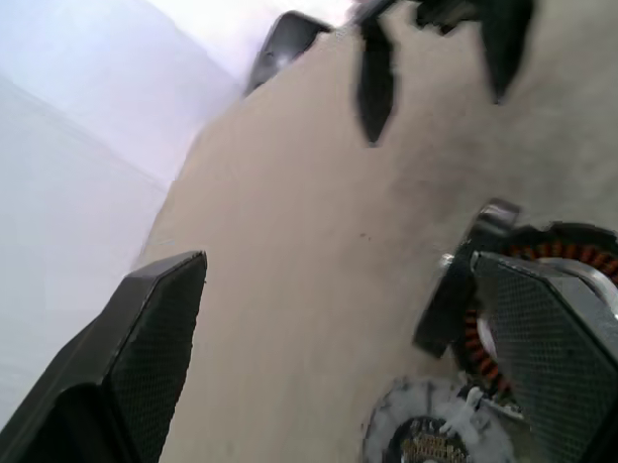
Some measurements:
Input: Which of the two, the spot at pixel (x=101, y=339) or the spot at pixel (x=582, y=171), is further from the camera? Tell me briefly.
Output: The spot at pixel (x=582, y=171) is farther.
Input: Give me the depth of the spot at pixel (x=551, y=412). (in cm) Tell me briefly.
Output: Roughly 7.2 centimetres from the viewpoint.
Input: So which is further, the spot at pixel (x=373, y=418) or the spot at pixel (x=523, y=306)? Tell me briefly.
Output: Looks like the spot at pixel (x=373, y=418).
